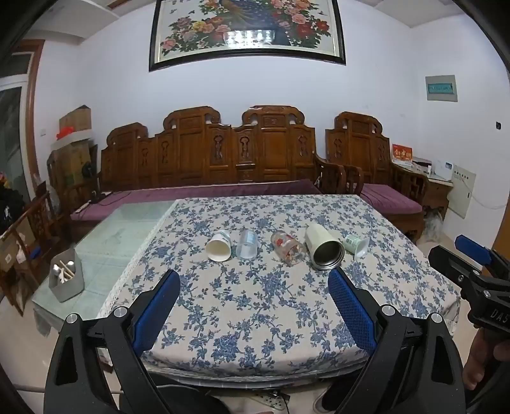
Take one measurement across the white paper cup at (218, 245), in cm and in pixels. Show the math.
Actual size ≈ 6.9 cm
Edge pixels: (206, 246), (231, 245)
Apparent size = √((231 - 206)² + (246 - 245)²) = 25 px
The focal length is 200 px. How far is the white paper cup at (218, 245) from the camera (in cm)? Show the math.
Depth = focal length · actual size / apparent size = 200 · 6.9 / 25 = 55.2 cm
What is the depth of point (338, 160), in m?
1.571
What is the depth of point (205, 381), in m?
0.285
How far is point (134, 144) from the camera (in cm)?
150.3
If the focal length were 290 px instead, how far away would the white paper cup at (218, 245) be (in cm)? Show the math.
Depth = focal length · actual size / apparent size = 290 · 6.9 / 25 = 80.0 cm
